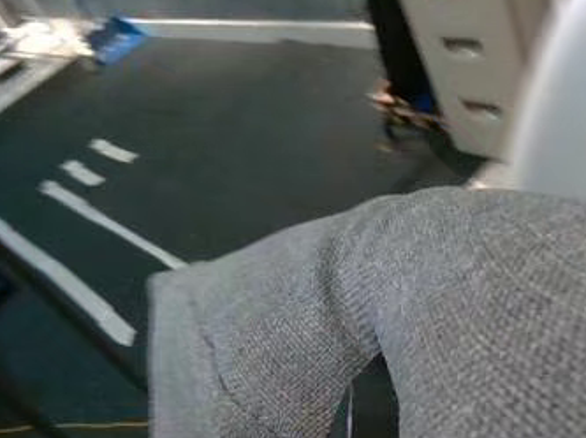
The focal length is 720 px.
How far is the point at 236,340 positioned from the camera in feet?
0.41

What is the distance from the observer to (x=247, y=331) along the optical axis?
125mm

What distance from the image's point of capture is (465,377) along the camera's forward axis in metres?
0.07

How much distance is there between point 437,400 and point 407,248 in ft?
0.11

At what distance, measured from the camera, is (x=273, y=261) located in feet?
0.43

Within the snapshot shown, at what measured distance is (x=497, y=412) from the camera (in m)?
0.06

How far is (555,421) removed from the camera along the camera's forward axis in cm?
5.7

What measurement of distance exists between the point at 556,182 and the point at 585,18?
79mm

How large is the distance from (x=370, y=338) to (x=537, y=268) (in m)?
0.04

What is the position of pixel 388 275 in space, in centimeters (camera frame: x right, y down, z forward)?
(1.3, 0.8, 10.0)

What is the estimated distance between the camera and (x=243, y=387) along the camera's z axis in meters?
0.12

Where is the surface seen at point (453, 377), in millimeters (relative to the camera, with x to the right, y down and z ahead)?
(15, 15, 66)

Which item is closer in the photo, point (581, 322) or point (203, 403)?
point (581, 322)

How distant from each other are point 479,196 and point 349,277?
2.5 cm

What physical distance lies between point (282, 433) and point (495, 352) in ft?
0.19

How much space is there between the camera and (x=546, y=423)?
57 mm

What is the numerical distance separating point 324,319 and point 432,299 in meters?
0.04

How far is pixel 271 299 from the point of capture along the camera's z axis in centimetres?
12.4

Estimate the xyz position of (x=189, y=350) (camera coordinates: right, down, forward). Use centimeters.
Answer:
(-1.9, 2.4, 13.4)

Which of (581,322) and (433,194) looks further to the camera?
(433,194)
